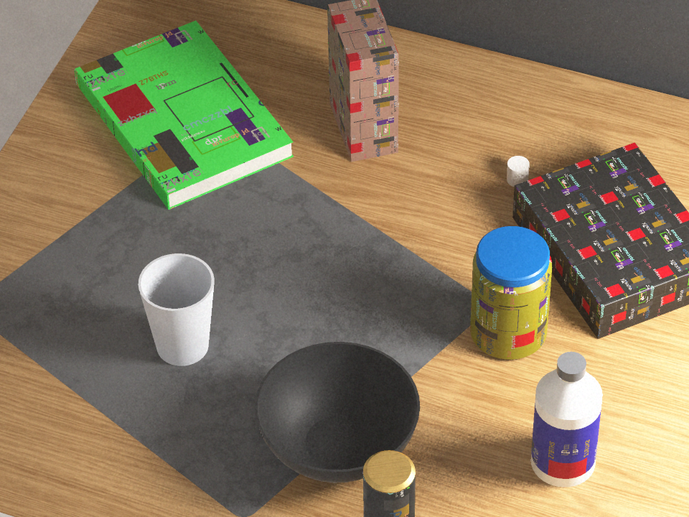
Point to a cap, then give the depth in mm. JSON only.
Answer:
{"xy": [517, 170], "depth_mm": 2883}

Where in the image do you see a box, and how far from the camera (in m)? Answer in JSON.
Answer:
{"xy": [363, 78], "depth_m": 2.835}

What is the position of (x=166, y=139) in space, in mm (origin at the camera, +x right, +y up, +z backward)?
(-214, 143, -2927)

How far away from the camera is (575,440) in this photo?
2548 mm

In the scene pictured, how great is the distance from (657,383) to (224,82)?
675 millimetres

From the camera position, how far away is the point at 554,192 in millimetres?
2819

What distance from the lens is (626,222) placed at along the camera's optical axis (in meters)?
2.786

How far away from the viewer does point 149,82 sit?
299.3cm

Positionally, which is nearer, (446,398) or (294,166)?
(446,398)

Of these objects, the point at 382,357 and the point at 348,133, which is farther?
the point at 348,133

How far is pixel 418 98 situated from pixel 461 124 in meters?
0.069

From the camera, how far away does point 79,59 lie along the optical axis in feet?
10.037

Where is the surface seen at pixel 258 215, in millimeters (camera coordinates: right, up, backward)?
(-102, 51, -2878)

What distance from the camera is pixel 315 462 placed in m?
2.629

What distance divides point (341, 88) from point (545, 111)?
0.879 feet

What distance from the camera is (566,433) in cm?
253.8

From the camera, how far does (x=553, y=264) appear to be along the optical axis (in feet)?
9.170

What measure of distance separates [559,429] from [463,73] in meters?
0.649
